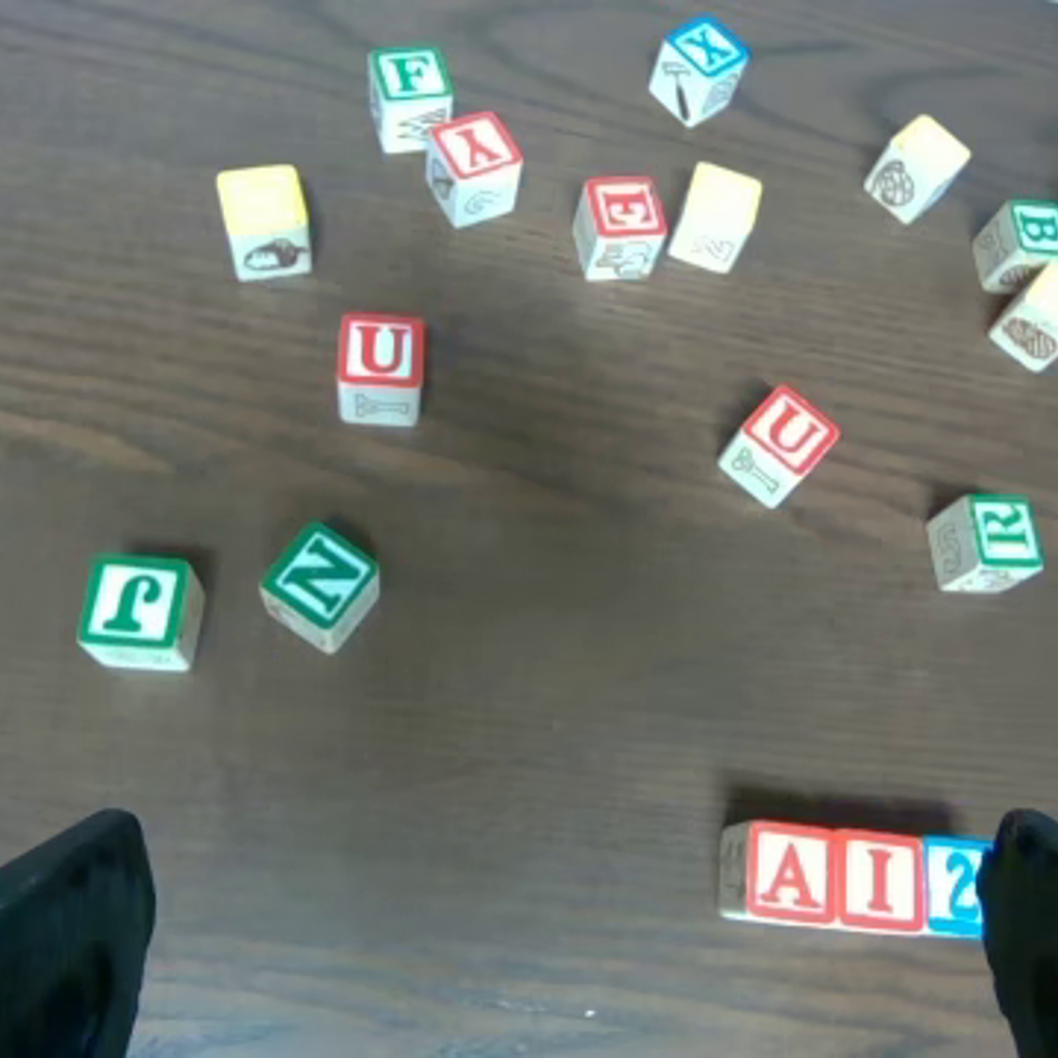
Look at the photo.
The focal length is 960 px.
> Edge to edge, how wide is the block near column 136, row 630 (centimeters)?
3.3
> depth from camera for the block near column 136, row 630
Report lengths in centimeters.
29.9
